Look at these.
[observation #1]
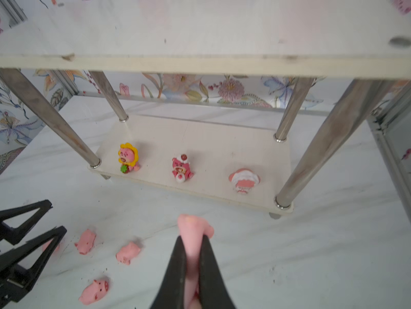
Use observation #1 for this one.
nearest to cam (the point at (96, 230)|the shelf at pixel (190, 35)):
shelf at pixel (190, 35)
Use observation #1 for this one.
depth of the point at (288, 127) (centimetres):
41
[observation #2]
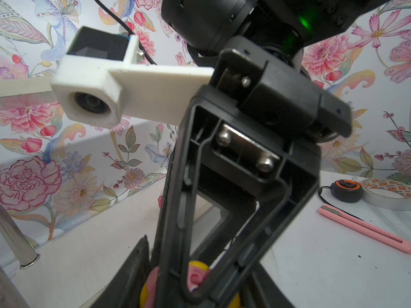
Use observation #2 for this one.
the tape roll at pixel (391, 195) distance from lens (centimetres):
42
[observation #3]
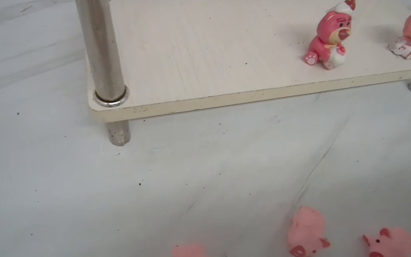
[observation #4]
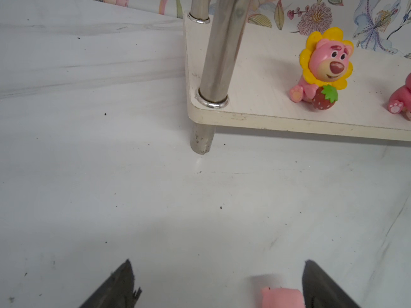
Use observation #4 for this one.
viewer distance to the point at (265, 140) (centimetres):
27
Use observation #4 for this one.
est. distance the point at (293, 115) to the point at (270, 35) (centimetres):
17
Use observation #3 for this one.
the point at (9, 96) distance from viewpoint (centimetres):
30
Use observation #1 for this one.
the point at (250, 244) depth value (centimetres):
39
